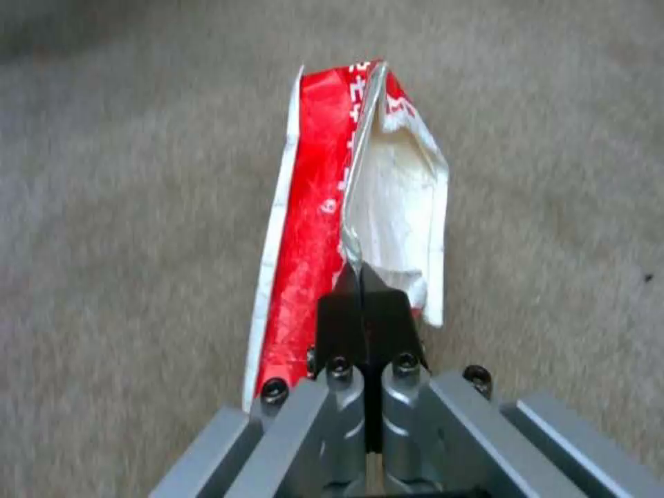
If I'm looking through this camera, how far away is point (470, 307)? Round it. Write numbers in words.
twenty-two centimetres
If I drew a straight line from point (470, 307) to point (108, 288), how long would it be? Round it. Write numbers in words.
twenty-three centimetres
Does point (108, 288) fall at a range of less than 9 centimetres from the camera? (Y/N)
N
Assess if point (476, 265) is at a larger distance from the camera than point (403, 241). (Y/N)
Y
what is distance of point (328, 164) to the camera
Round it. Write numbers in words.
eighteen centimetres
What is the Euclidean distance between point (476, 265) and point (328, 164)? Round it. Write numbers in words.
thirteen centimetres
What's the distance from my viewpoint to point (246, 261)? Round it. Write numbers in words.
twenty-three centimetres
